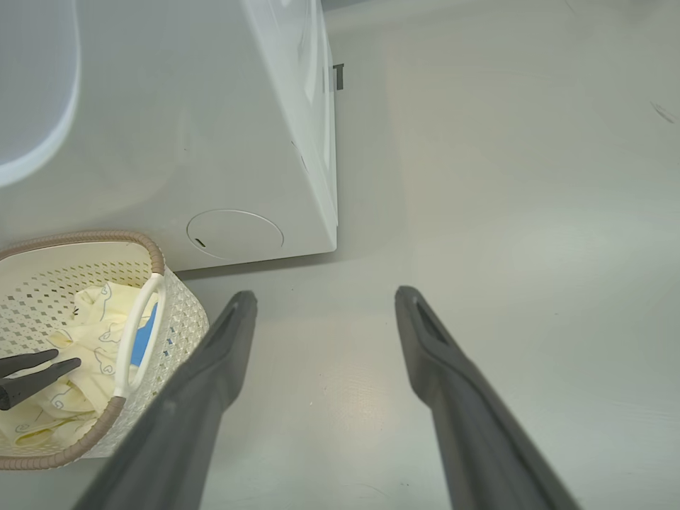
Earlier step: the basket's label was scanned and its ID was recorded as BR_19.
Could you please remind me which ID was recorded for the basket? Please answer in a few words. BR_19
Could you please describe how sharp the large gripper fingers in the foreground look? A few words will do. Somewhat blurry, out of focus
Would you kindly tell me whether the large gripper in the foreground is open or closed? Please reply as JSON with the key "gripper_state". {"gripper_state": "open"}
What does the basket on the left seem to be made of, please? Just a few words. Apparently plastic
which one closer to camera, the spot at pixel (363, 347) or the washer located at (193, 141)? washer located at (193, 141)
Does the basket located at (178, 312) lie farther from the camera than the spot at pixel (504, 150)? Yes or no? No
